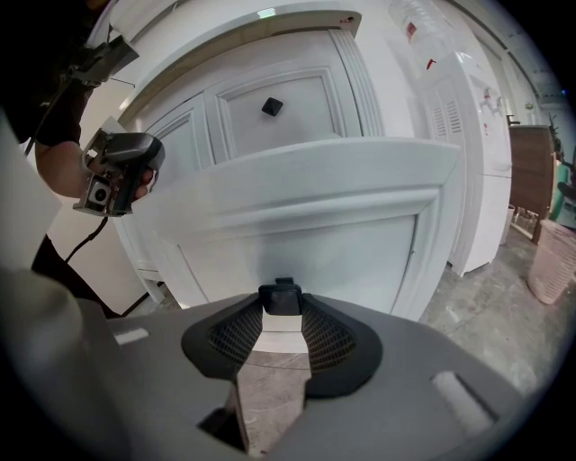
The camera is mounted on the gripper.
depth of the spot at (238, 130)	22.4 centimeters
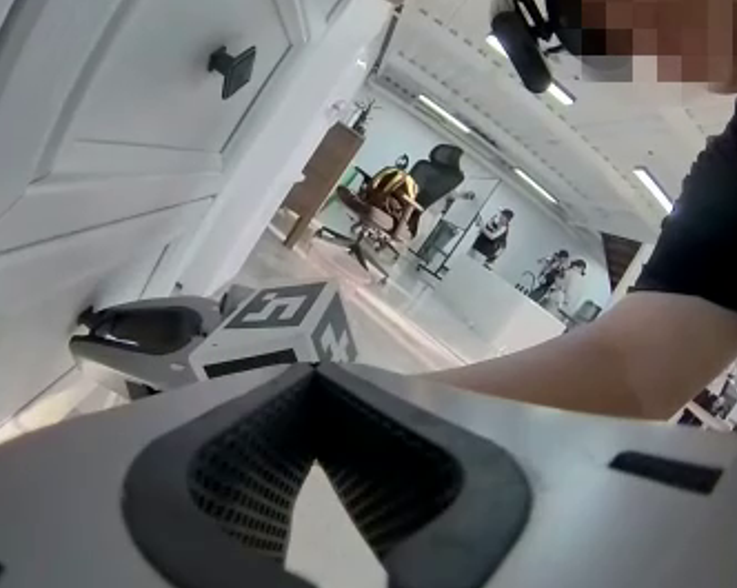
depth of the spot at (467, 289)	448.7 centimeters
